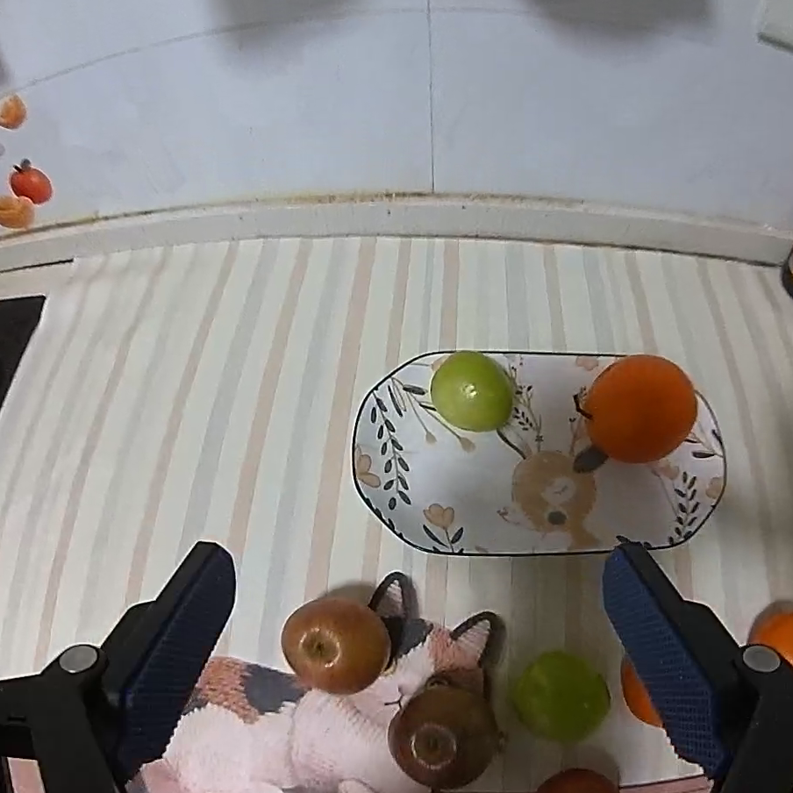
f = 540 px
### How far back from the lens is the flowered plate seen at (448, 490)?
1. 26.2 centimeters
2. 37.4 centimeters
2

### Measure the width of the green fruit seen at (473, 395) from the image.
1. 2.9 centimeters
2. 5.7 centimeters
2

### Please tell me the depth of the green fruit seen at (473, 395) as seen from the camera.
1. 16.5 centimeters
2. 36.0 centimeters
2

